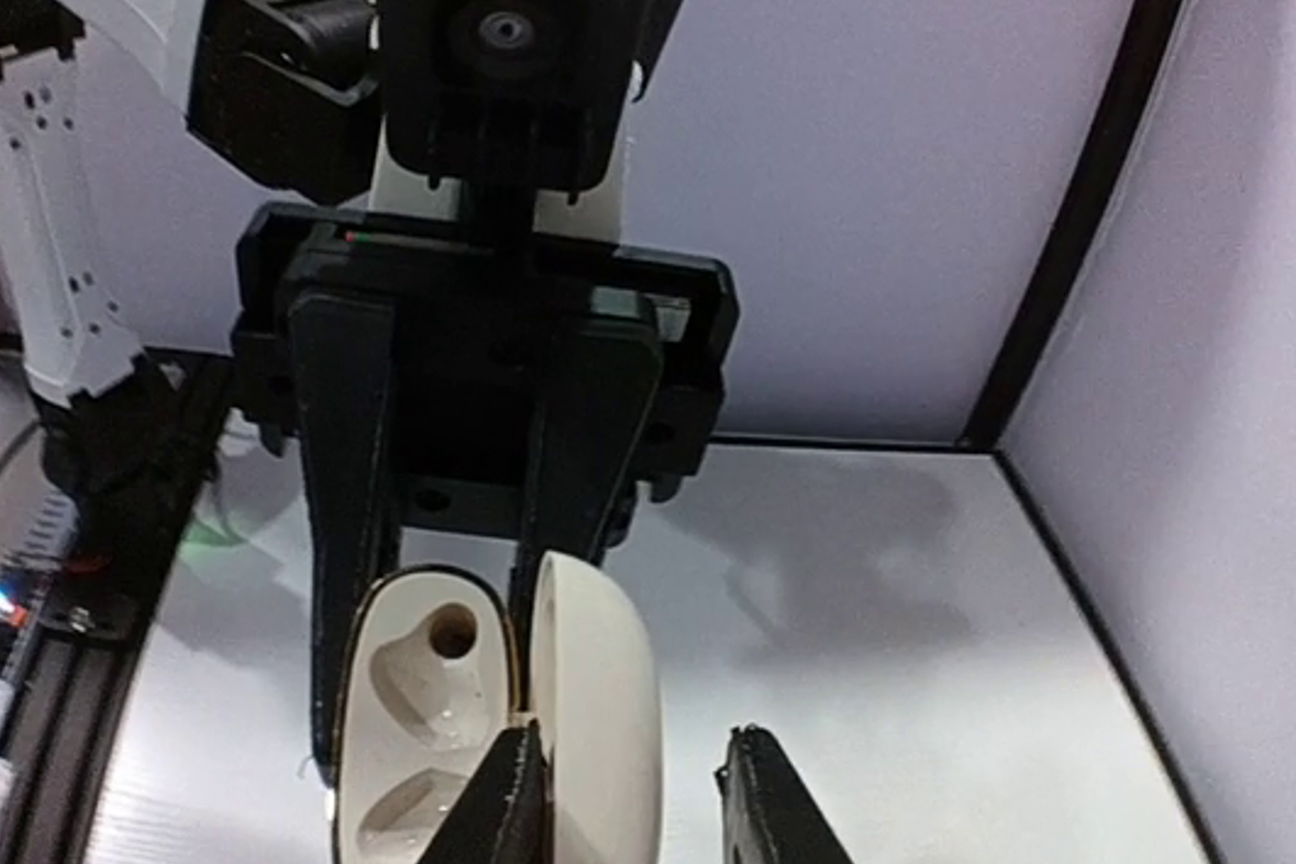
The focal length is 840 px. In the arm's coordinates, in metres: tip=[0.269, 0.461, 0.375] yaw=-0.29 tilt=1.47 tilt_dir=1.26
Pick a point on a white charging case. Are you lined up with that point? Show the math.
White charging case: at (428, 682)
Spot straight below the gripper: (641, 764)
Error right in the picture ~ -0.028 m
Error up in the picture ~ 0.009 m
Picture right, in the arm's axes = (cos(yaw), sin(yaw)) = (cos(-0.29), sin(-0.29)) = (0.958, -0.286)
Picture up, in the arm's axes = (-sin(yaw), cos(yaw)) = (0.286, 0.958)
Move = error right * picture right + error up * picture up = -0.028 * (0.958, -0.286) + 0.009 * (0.286, 0.958) = (-0.024, 0.017) m
Goal = tip + move = (0.269, 0.461) + (-0.024, 0.017) = (0.245, 0.478) m
Distance to move = sqrt((-0.024)**2 + 0.017**2) = 0.029 m
Lined up (within 0.02 m)? 0.029 >= 0.02, so no
